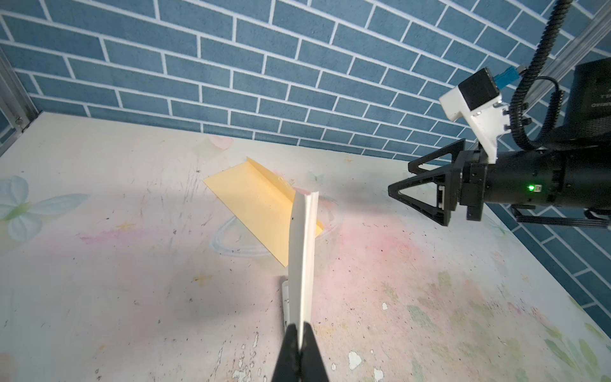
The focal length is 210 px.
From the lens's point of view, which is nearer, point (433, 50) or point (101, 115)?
point (101, 115)

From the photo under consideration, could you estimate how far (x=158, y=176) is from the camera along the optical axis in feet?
1.26

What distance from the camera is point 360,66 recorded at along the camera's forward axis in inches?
19.17

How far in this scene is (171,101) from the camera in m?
0.47

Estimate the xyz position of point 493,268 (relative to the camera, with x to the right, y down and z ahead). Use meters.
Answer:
(0.455, 0.129, 0.495)

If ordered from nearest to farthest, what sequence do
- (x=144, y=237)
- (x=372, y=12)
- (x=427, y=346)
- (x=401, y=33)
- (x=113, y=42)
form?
(x=144, y=237)
(x=427, y=346)
(x=113, y=42)
(x=372, y=12)
(x=401, y=33)

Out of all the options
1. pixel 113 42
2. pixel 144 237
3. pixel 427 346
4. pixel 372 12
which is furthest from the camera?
pixel 372 12

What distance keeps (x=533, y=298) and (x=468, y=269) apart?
0.526 ft

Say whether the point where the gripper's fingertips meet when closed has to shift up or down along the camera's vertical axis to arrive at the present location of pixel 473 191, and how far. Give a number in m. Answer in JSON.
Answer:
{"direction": "up", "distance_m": 0.070}

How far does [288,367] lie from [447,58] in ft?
2.27

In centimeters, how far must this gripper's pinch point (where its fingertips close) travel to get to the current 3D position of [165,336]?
23.4

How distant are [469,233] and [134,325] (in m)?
0.71

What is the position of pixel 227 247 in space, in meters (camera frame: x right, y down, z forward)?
(-0.110, 0.057, 0.338)

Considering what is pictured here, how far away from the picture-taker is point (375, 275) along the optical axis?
1.267 ft

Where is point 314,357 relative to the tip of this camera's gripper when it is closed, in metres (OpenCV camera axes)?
(0.007, -0.004, -0.022)

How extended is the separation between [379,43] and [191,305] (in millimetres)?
577

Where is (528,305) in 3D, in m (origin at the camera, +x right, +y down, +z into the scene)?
(0.494, 0.191, 0.455)

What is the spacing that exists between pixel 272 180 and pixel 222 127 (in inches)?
8.30

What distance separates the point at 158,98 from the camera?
1.494 feet

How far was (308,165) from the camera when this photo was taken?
53.5 centimetres

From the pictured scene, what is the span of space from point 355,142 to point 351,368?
539mm

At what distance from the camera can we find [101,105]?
443mm

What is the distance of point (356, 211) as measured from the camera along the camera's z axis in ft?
1.57

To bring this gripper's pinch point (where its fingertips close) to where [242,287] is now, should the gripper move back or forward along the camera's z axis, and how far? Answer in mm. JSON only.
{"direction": "forward", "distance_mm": 212}

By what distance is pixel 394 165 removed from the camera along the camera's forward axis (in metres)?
0.66

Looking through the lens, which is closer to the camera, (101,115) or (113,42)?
(113,42)
